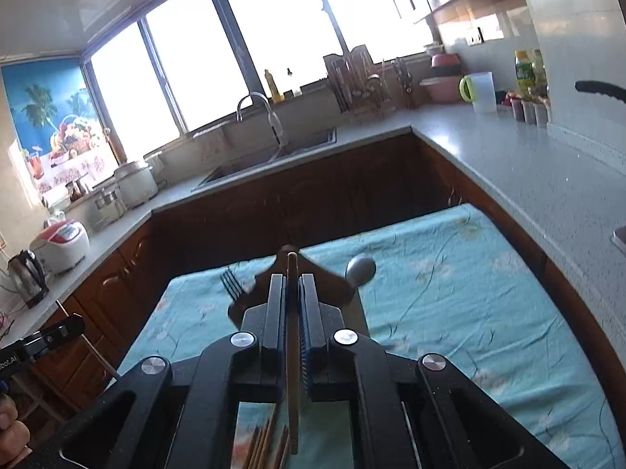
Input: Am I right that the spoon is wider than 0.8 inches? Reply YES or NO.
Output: YES
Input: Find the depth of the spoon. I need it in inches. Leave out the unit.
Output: 11
